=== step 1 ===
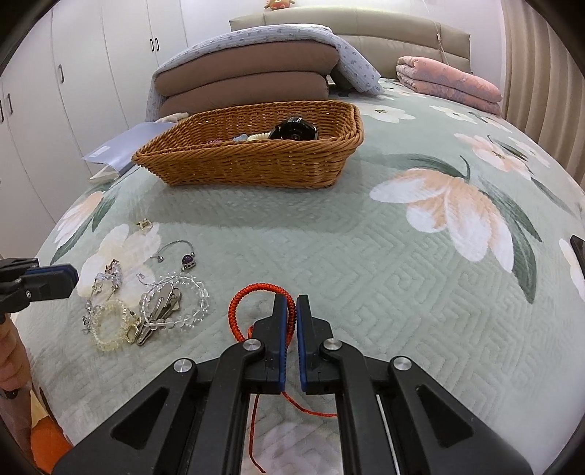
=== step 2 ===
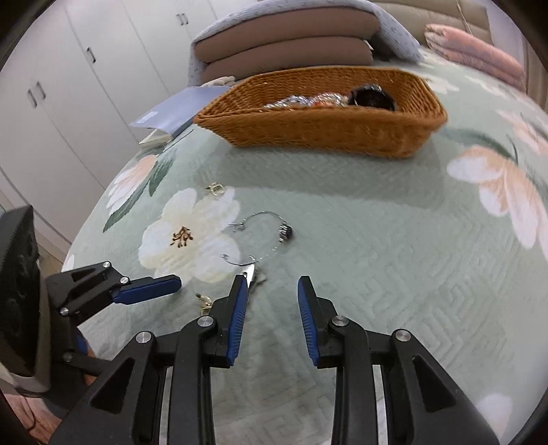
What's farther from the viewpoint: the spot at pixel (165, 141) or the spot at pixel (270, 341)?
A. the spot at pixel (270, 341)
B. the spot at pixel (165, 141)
B
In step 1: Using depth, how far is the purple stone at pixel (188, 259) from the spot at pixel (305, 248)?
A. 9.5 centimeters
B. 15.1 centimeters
A
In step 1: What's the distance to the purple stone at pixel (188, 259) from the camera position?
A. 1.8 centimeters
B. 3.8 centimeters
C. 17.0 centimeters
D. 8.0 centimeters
C
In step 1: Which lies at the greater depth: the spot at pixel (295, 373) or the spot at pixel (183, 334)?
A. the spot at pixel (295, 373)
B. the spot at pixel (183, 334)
B
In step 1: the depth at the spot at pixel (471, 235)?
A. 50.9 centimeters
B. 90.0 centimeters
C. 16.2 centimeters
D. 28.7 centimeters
C
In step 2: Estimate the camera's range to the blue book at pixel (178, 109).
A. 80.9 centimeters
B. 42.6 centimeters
B
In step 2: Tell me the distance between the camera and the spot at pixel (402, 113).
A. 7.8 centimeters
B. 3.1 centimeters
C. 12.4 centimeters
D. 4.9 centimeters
C
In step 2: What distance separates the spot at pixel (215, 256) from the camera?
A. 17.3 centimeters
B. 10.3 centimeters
A
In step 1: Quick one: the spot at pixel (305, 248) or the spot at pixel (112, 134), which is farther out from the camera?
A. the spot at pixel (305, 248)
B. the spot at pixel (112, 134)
B
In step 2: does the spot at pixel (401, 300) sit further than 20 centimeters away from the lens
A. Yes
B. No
B
